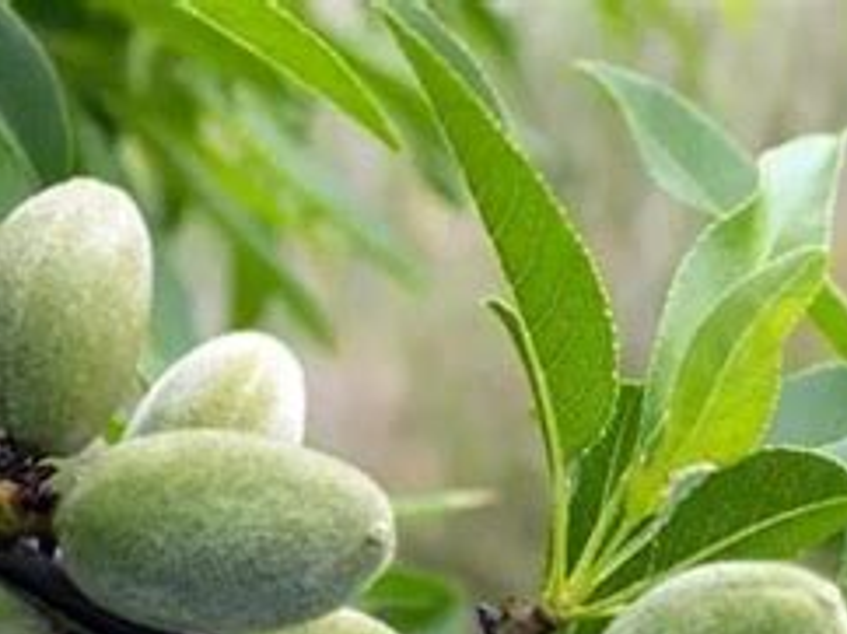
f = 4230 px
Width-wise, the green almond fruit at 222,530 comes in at 2.1 cm.
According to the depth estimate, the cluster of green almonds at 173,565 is 43.5 cm from the camera.
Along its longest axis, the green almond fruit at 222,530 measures 3.4 cm.
